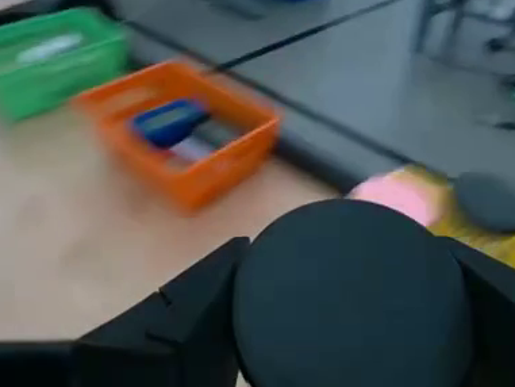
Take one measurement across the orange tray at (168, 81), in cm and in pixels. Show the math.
Physical span: about 15.6 cm
Opposite edges: (111, 82), (249, 174)
Span in the image = sqrt((249 - 111)^2 + (174 - 82)^2) = 166 px
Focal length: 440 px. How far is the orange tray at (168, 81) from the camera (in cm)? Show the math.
Depth = focal length * physical span / span in the image = 440 * 15.6 / 166 = 41.3 cm
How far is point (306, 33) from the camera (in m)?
2.768
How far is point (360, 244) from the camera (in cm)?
8.7
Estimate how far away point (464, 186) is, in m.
0.249
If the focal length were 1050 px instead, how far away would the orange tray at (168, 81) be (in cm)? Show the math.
Depth = focal length * physical span / span in the image = 1050 * 15.6 / 166 = 98.7 cm
